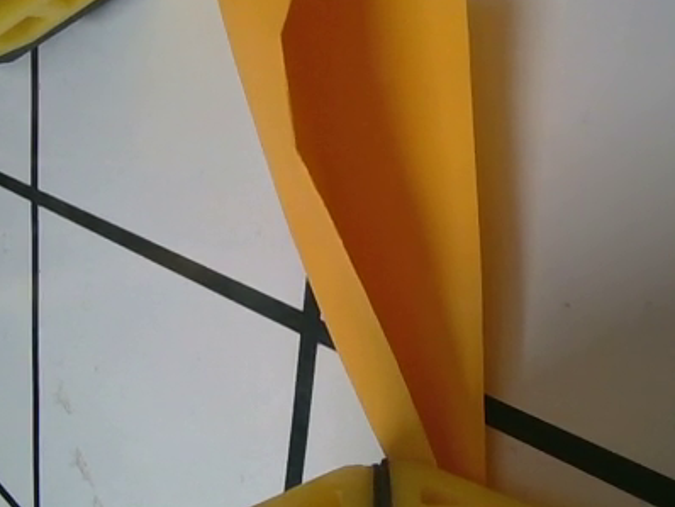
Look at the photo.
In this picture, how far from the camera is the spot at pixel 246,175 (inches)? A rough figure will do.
Roughly 5 inches.
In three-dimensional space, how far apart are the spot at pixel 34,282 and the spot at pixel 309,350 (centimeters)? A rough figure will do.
Close to 10 centimeters.
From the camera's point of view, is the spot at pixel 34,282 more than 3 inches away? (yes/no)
Yes.
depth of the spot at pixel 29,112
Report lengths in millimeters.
Its depth is about 168 millimeters.
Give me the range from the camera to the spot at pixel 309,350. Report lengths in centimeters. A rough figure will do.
About 11 centimeters from the camera.
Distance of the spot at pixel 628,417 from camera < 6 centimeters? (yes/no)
No.
